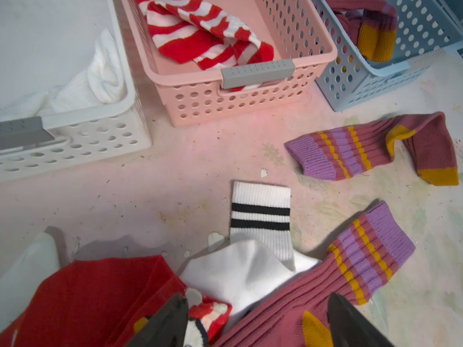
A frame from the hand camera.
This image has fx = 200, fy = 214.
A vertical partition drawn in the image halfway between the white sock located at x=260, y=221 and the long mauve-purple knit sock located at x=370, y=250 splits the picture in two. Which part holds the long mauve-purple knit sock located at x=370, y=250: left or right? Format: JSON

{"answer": "right"}

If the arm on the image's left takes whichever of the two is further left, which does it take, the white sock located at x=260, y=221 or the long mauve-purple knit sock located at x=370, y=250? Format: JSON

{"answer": "the white sock"}

